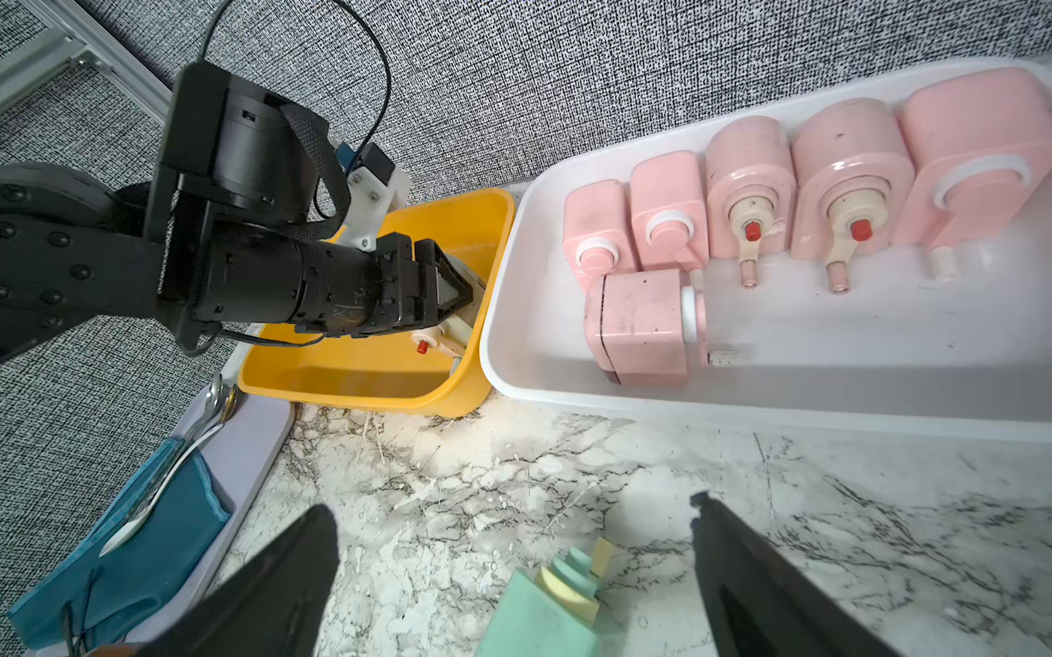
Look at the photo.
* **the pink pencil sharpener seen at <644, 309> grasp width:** 7.7 cm
